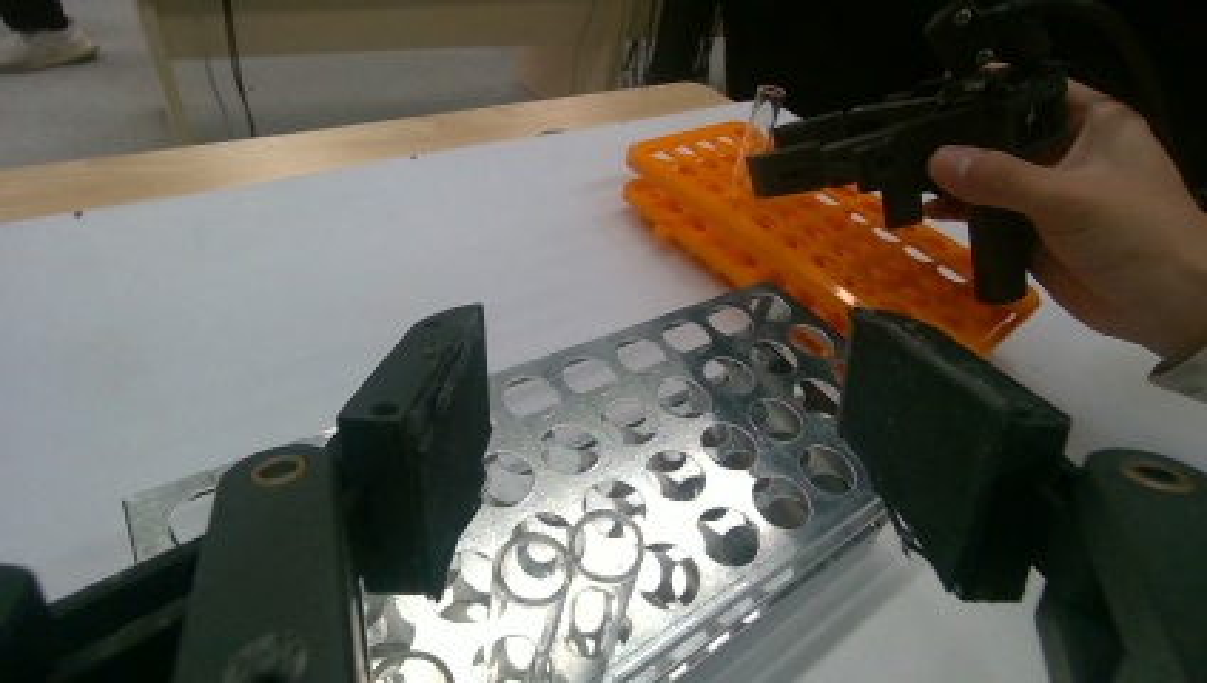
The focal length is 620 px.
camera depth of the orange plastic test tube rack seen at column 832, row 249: 355 mm.
